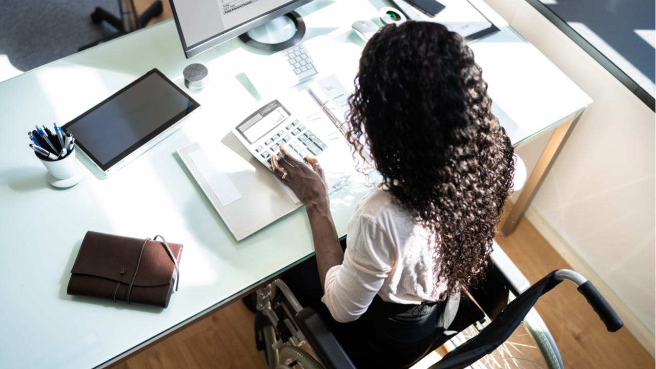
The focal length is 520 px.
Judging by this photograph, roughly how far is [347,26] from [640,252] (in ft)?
3.87

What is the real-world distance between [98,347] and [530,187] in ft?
4.46

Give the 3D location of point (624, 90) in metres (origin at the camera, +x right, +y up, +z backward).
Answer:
(0.86, 0.27, -1.51)

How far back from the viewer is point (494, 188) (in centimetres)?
99

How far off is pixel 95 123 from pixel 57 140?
138 mm

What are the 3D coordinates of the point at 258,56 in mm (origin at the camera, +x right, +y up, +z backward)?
(-196, 358, -1462)

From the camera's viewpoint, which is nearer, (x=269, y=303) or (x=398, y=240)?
(x=398, y=240)

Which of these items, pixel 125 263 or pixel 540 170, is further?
pixel 540 170

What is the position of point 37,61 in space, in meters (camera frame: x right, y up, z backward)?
(-1.24, 0.53, -2.22)

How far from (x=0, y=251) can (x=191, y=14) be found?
684mm

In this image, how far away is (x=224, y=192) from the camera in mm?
1198

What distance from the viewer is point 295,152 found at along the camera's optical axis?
49.6 inches

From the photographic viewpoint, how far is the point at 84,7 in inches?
96.0

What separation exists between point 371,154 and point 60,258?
2.30ft

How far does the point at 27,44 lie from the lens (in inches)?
89.5

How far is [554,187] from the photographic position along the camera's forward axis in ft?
6.23

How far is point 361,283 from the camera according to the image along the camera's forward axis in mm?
958

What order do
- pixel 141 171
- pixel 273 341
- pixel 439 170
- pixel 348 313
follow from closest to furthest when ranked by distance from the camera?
pixel 439 170, pixel 348 313, pixel 141 171, pixel 273 341

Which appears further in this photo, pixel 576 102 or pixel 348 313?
pixel 576 102

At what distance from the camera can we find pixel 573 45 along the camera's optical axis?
61.6 inches

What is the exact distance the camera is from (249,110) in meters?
1.36

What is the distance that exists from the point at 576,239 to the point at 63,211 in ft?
5.47

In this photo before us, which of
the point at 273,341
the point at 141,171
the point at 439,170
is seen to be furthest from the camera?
the point at 273,341
